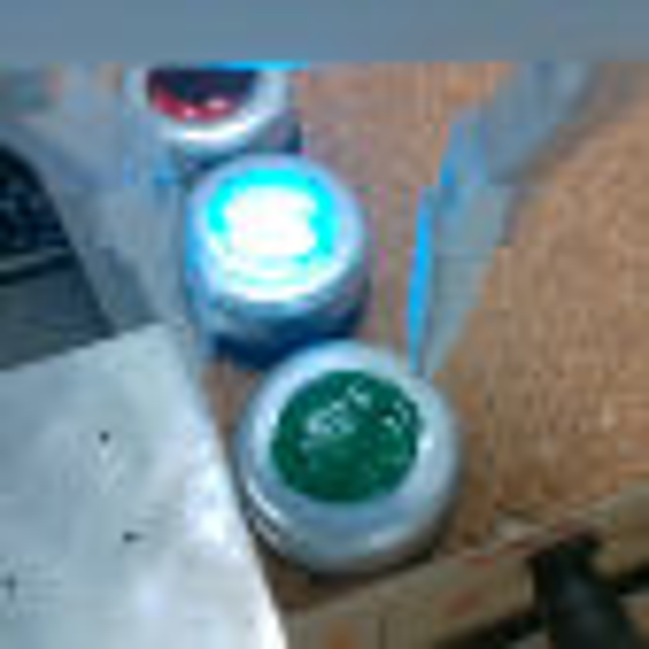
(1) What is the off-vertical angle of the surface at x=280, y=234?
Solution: about 84 deg
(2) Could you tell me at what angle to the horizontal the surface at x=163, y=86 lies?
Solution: about 28 deg
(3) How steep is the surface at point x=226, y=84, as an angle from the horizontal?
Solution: about 11 deg
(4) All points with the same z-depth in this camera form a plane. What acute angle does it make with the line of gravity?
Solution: about 62 deg
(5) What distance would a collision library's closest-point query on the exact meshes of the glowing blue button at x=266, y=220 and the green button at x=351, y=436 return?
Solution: about 3.4 cm
